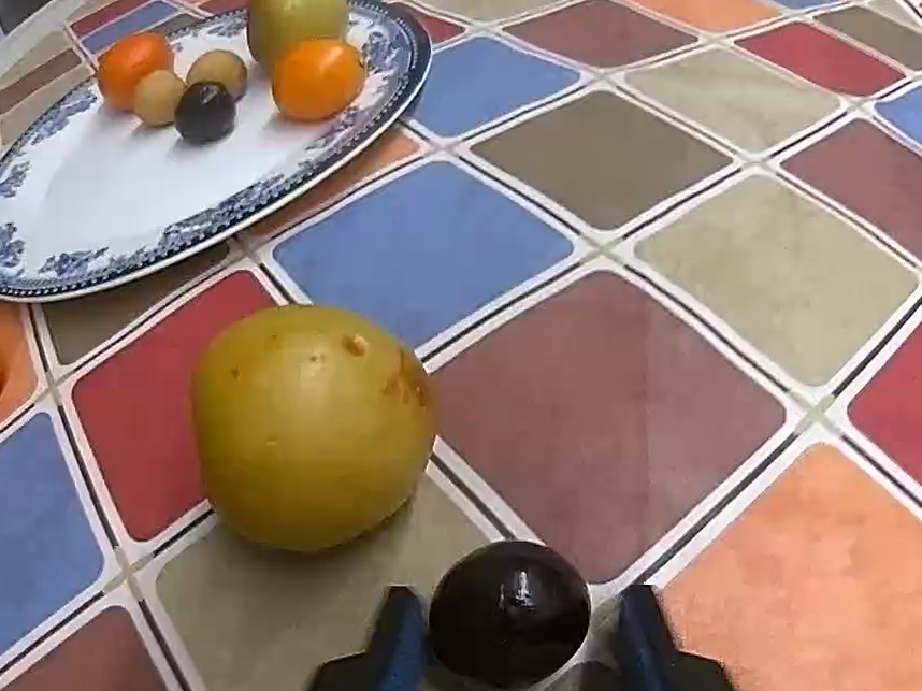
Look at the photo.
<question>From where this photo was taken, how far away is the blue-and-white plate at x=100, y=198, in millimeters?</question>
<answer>216 millimeters.</answer>
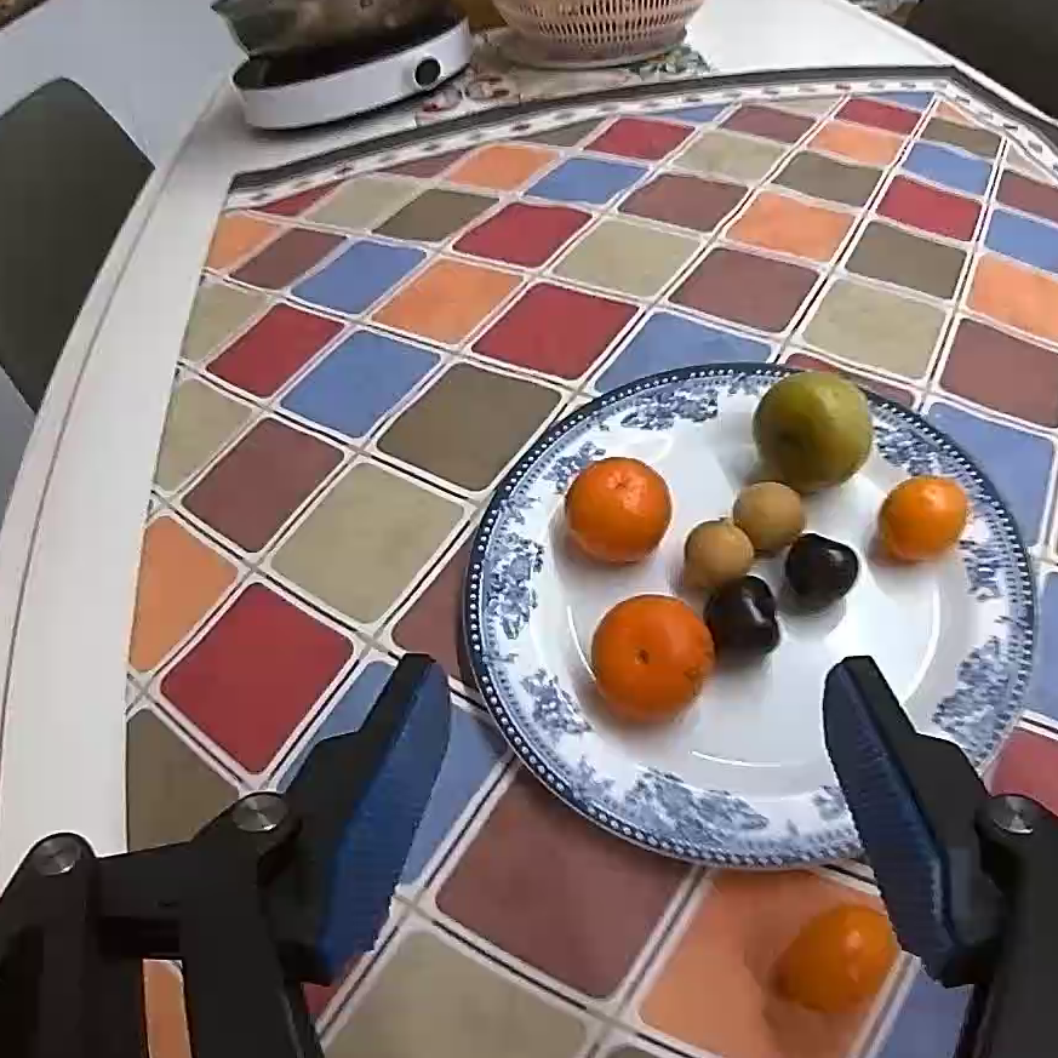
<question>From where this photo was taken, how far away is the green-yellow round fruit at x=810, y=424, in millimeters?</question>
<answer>281 millimeters.</answer>
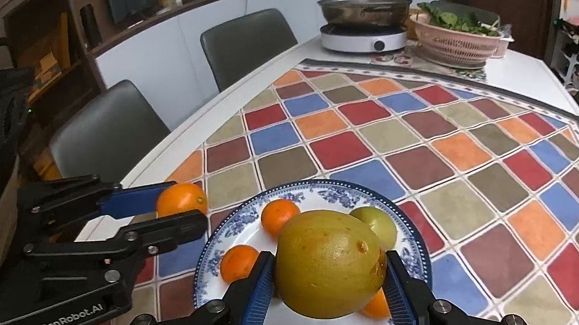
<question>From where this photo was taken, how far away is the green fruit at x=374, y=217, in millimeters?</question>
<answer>209 millimeters.</answer>
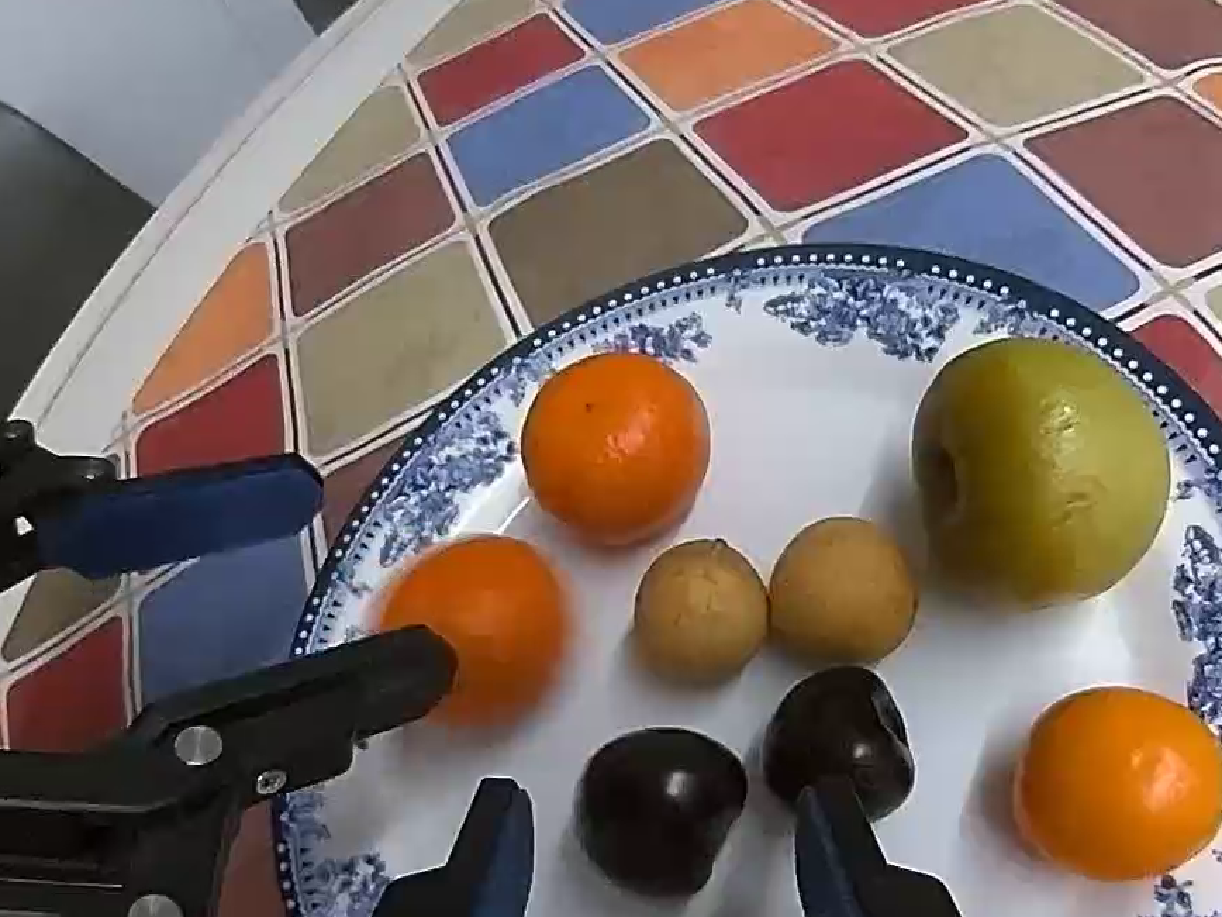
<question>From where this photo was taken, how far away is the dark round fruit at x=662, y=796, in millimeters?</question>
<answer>124 millimeters.</answer>
